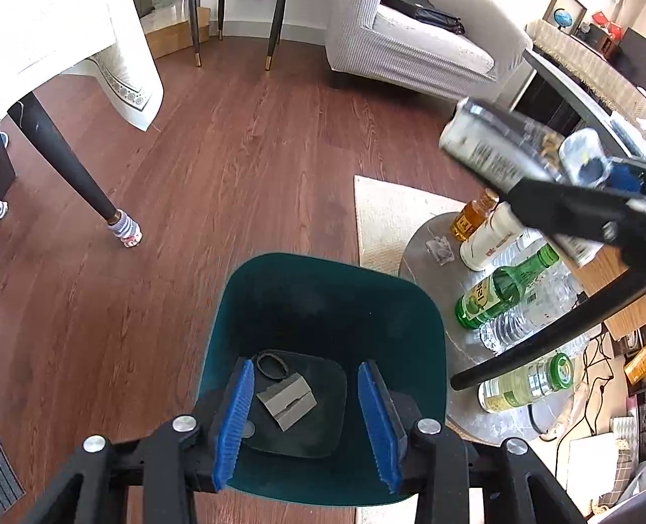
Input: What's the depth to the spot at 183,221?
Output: 62.9 cm
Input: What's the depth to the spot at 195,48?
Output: 96.8 cm
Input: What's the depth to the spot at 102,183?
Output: 63.8 cm
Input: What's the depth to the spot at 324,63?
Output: 121.7 cm
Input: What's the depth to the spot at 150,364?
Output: 46.1 cm
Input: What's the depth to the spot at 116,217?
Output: 49.5 cm
